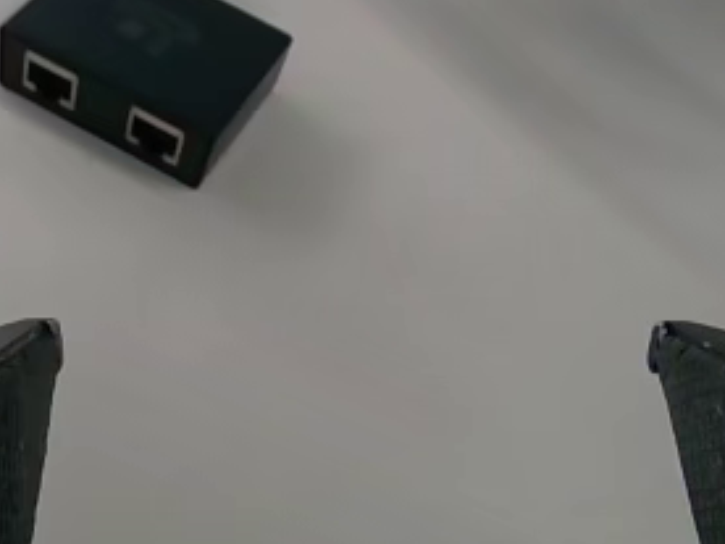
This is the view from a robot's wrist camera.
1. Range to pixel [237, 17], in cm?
24.4
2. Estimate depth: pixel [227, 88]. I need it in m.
0.230
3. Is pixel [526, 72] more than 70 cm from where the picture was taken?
no
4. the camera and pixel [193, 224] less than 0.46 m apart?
yes
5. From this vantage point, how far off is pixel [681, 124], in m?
0.305
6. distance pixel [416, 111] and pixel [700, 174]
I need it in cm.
8.4
